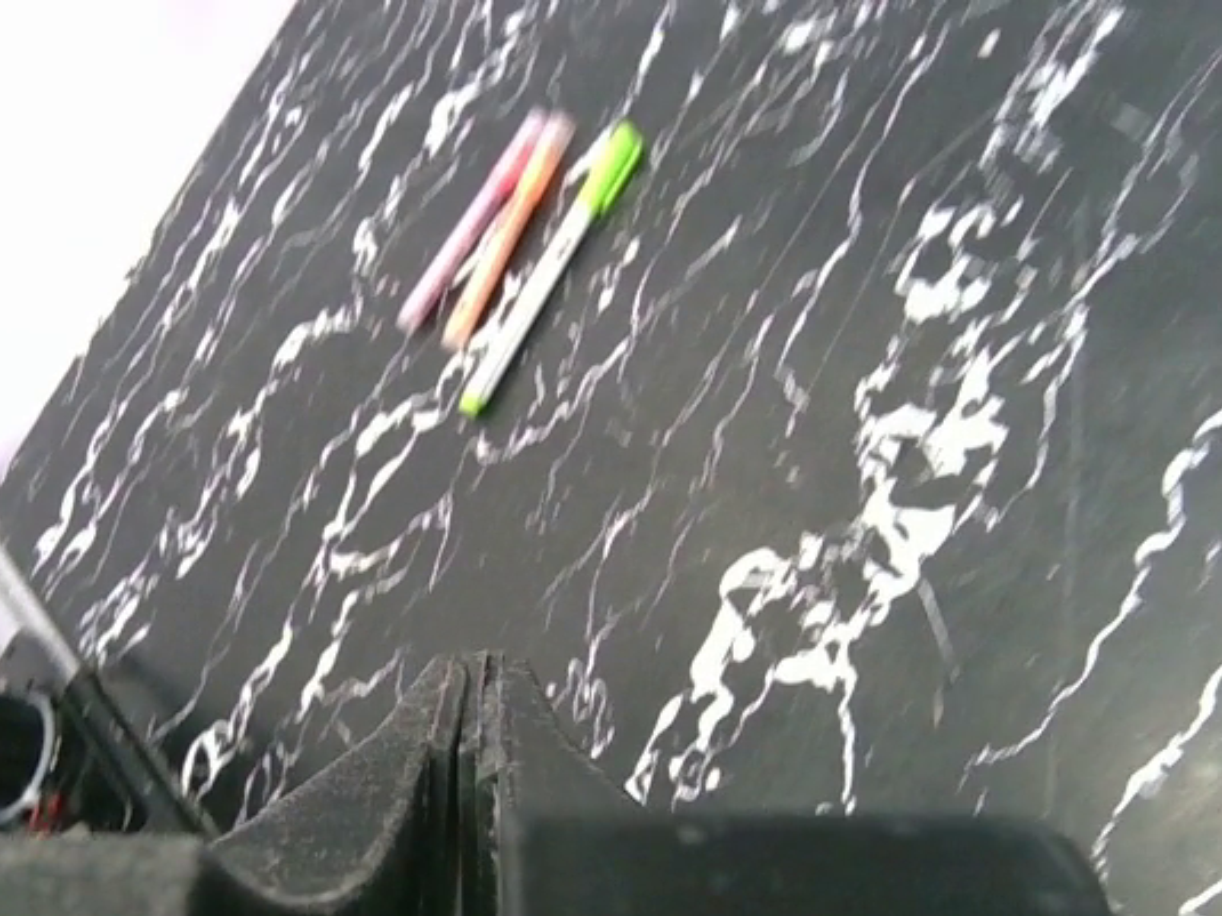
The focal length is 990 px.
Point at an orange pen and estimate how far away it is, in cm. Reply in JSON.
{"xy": [553, 135], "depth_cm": 45.8}
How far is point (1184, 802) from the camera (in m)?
0.232
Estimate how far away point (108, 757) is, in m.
0.489
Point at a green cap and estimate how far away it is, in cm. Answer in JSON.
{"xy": [620, 149], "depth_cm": 42.4}
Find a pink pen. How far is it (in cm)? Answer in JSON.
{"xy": [499, 183], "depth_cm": 46.8}
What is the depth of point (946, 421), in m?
0.302
